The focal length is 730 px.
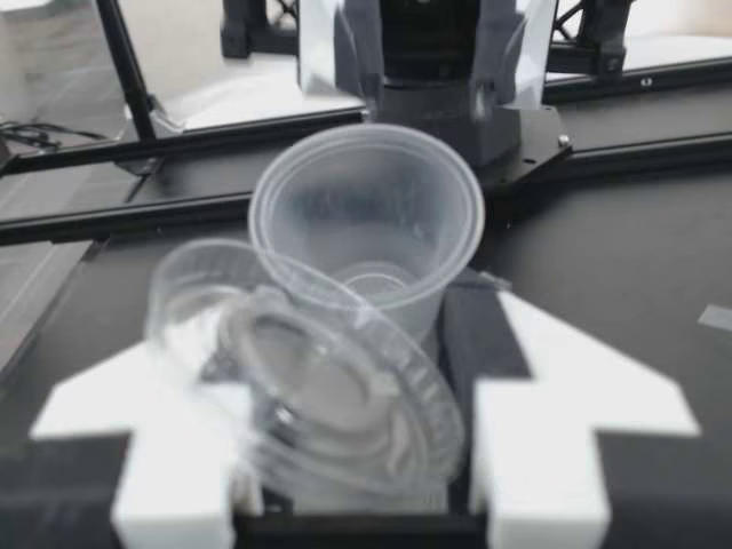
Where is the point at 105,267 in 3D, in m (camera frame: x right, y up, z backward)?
(-0.214, 0.015, -0.606)

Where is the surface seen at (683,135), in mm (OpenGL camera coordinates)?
(259, 121, -587)

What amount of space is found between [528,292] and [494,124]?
0.15 metres

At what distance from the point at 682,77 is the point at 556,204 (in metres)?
0.26

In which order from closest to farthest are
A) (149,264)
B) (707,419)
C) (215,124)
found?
(707,419), (149,264), (215,124)

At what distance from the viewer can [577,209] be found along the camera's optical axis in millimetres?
556

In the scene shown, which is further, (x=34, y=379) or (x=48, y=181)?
(x=48, y=181)

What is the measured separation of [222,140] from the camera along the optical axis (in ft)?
2.61

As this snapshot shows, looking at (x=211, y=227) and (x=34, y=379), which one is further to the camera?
(x=211, y=227)

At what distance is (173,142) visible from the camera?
2.632 feet

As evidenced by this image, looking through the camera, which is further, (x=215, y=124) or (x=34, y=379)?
(x=215, y=124)

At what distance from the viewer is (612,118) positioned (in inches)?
26.94

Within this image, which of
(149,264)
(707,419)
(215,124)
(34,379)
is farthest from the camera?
(215,124)

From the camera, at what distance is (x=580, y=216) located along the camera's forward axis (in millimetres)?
547

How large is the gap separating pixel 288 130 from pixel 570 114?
0.954ft

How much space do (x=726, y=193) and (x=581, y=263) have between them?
14.3 centimetres

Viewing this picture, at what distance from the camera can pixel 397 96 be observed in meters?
0.55

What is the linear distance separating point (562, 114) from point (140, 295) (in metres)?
0.43

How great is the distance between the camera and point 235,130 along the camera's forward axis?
0.79 meters

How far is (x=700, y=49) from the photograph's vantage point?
0.78m

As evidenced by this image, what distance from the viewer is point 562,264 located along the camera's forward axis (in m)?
0.50

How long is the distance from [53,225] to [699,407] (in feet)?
1.84

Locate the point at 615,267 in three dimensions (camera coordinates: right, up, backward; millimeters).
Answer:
(169, 12, -485)
